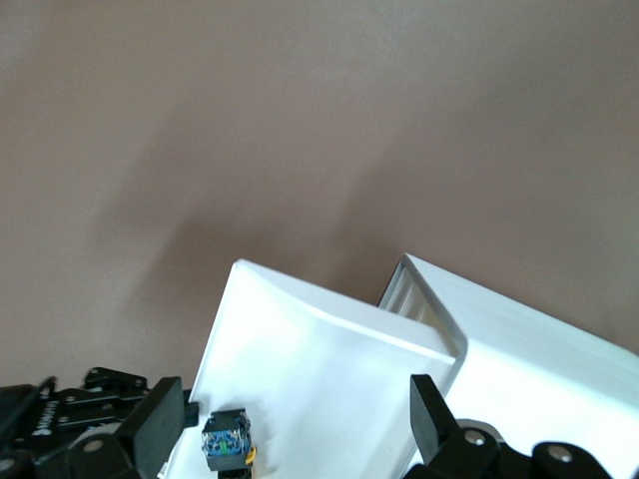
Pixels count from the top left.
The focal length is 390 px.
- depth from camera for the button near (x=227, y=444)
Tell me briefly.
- The camera is separated from the button near (x=227, y=444) by 32.0 centimeters.
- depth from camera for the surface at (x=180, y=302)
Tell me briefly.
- The camera is separated from the surface at (x=180, y=302) by 56.1 centimeters.
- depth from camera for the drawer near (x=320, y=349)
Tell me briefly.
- The camera is separated from the drawer near (x=320, y=349) by 32.0 centimeters.
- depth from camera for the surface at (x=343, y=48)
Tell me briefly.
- The camera is separated from the surface at (x=343, y=48) by 48.1 centimeters.
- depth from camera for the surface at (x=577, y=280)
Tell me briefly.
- The camera is separated from the surface at (x=577, y=280) by 53.2 centimeters.
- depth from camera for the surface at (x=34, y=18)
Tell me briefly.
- The camera is separated from the surface at (x=34, y=18) by 48.6 centimeters.
